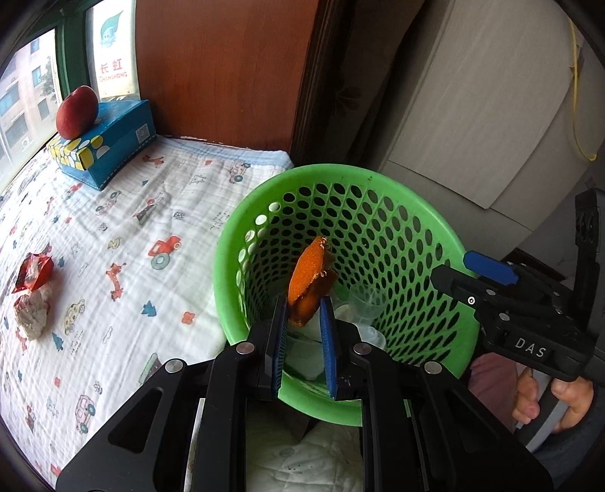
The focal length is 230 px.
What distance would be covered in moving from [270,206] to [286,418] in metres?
0.383

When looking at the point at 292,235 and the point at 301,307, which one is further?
the point at 292,235

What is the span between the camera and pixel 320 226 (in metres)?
0.333

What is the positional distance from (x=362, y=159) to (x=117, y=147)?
2.230 feet

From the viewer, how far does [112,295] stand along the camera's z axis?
18.6 cm

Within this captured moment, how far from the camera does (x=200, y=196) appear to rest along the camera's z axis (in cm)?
27.4

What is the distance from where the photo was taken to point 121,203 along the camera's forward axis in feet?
0.835

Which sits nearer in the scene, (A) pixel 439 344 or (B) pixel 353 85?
(A) pixel 439 344

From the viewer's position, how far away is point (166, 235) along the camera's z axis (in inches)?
9.30

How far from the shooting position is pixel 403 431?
4.1 cm

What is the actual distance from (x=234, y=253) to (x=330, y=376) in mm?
140

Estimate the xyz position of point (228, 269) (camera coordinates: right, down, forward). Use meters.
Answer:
(-0.059, 0.019, 0.174)

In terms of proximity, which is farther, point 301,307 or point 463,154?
point 463,154

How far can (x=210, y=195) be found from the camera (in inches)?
10.94

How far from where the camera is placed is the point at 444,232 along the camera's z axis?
0.249 meters

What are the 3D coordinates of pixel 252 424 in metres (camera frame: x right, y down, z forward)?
(-0.086, 0.293, 0.291)

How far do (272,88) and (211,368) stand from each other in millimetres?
317
